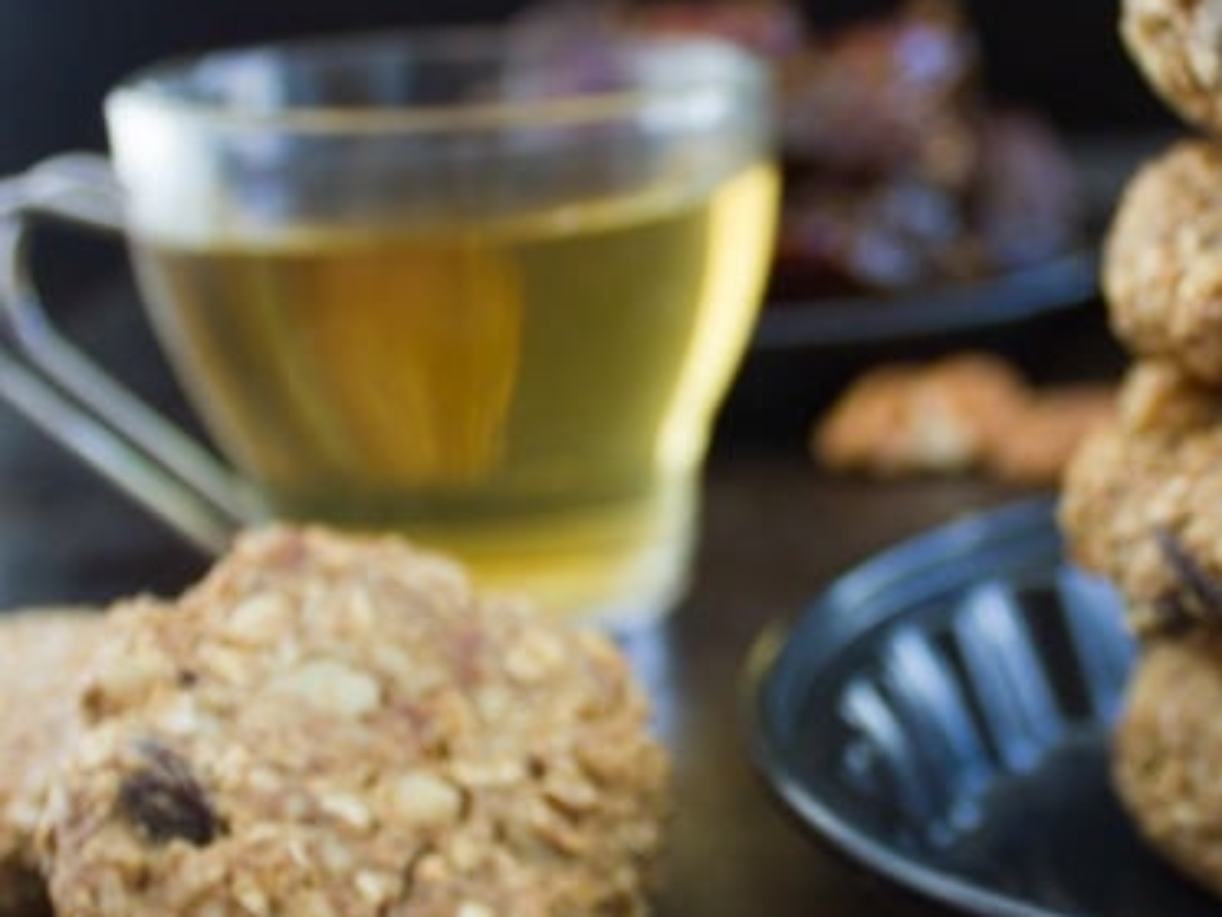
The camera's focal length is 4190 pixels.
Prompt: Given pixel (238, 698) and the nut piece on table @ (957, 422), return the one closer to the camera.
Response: Pixel (238, 698)

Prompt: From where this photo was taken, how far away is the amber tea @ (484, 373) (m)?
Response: 0.486 m

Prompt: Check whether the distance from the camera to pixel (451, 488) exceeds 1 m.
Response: No

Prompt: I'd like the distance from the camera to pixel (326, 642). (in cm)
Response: 39.0 cm

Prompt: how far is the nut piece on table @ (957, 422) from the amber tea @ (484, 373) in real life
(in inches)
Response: 4.6 in

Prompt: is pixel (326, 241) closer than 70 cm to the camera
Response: Yes

